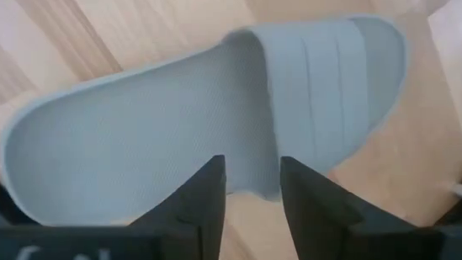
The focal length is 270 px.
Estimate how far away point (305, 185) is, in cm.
8.4
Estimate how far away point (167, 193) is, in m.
0.155
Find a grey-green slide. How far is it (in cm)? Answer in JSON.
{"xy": [286, 92], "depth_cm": 13.3}
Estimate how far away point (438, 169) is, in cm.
26.8
